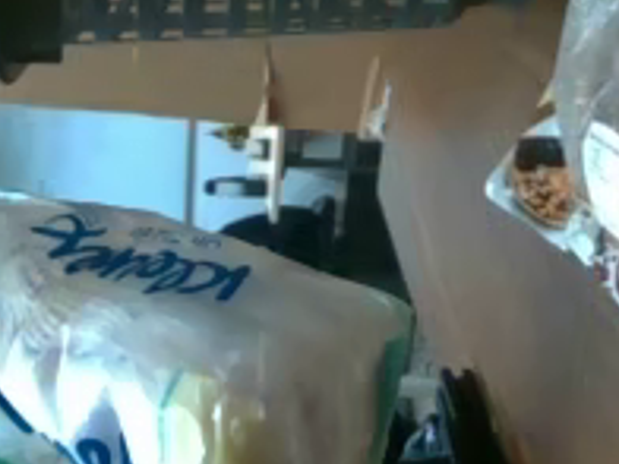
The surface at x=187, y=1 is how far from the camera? Approximately 20.3 inches.
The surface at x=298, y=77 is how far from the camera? Approximately 38.9 inches.
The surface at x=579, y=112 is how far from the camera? Approximately 14.1 inches.
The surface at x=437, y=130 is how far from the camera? Approximately 30.5 inches.
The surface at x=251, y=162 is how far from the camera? Approximately 188.2 inches.
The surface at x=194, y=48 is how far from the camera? Approximately 37.7 inches.
